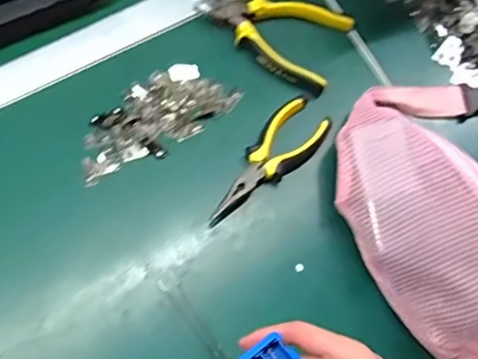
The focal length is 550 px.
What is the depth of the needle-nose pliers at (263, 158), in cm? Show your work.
Edge pixels: (308, 101), (210, 219)
Actual span across the line of sight ≈ 15.3 cm
Apparent span = √((308 − 210)² + (219 − 101)²) = 153 px
Depth = focal length × actual span / apparent span = 550 × 15.3 / 153 = 55.0 cm
